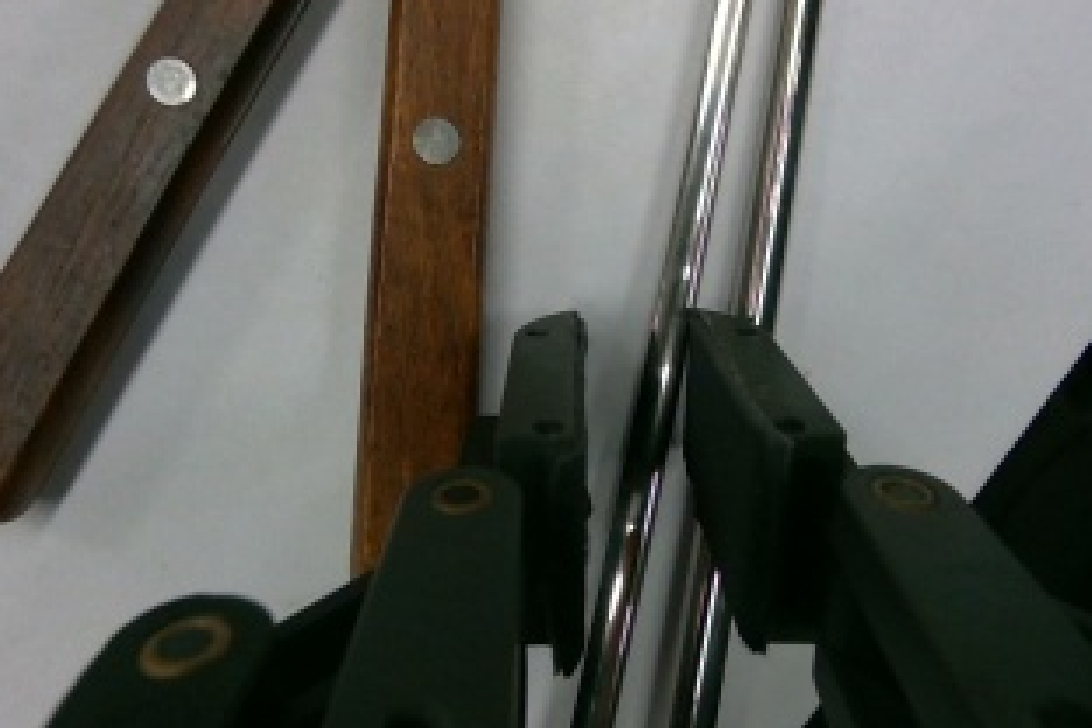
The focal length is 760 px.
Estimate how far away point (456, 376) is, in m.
0.101
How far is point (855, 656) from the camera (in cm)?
6.4
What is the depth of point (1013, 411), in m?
0.120
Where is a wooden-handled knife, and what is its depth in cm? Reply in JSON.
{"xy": [421, 351], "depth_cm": 10.0}
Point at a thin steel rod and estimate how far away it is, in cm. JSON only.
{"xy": [649, 432], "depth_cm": 9.6}
